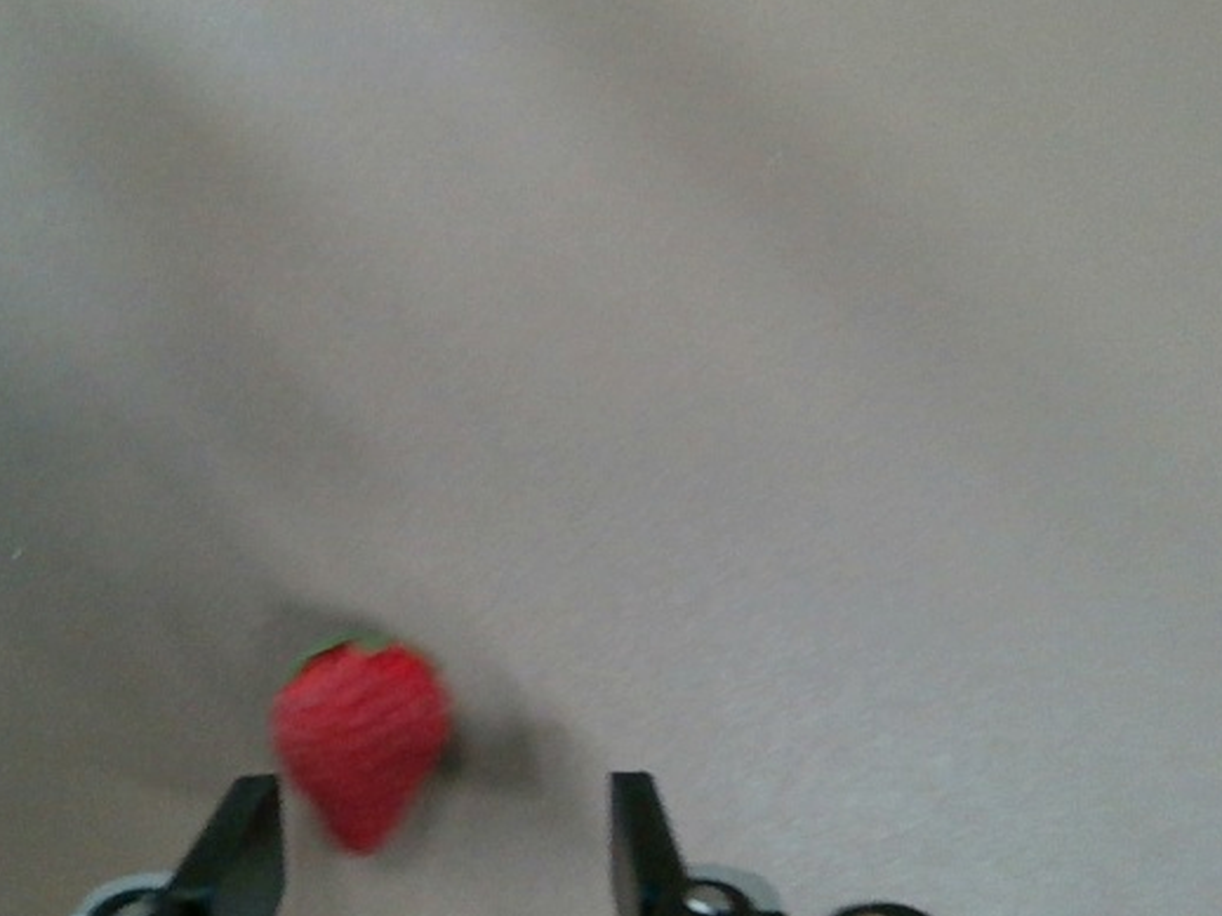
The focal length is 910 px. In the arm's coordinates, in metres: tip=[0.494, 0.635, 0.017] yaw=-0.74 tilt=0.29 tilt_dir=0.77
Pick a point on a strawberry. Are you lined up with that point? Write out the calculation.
Strawberry: at (363, 740)
Where the gripper would land: (448, 799)
Offset right in the image ≈ -0.015 m
Offset up in the image ≈ 0.013 m
Image right, in the arm's axes = (cos(yaw), sin(yaw)) = (cos(-0.74), sin(-0.74)) = (0.738, -0.674)
Image up, in the arm's axes = (-sin(yaw), cos(yaw)) = (0.674, 0.738)
Move = offset right * image right + offset up * image up = -0.015 * (0.738, -0.674) + 0.013 * (0.674, 0.738) = (-0.002, 0.020) m
Target = tip + move = (0.494, 0.635) + (-0.002, 0.020) = (0.492, 0.655) m
Length of the move = sqrt((-0.002)^2 + 0.020^2) = 0.02010 m
Lined up (within 0.02 m)? 0.02010 >= 0.02, so no
